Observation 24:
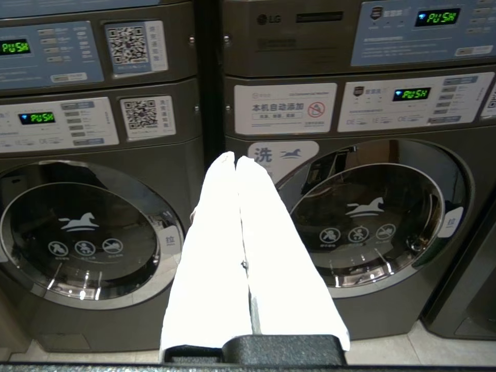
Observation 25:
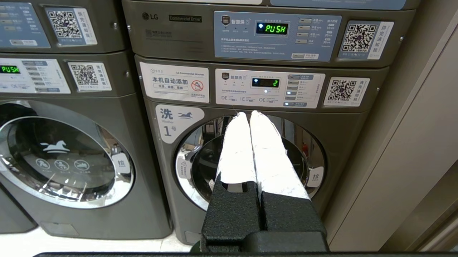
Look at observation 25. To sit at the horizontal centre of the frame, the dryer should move right.
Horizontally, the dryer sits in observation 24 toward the right.
